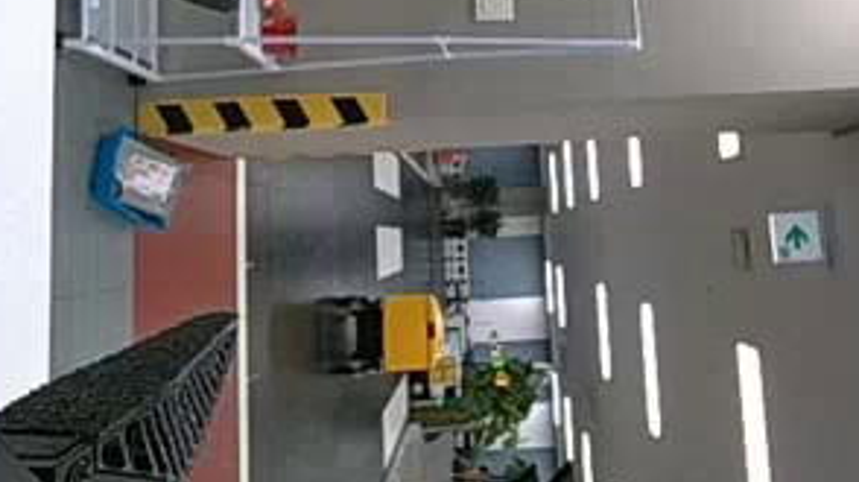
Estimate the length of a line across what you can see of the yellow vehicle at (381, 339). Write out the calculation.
True span: about 50.9 cm
Edge pixels: (381, 299), (381, 369)
Apparent span = 369 - 299 = 70 px
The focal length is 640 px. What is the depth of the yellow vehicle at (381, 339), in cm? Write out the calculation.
Depth = focal length * true span / apparent span = 640 * 50.9 / 70 = 465.4 cm
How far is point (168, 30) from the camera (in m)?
2.042
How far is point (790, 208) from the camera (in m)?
3.296
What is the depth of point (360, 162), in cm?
602.3
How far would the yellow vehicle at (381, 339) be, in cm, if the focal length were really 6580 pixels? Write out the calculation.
Depth = focal length * true span / apparent span = 6580 * 50.9 / 70 = 4784.6 cm
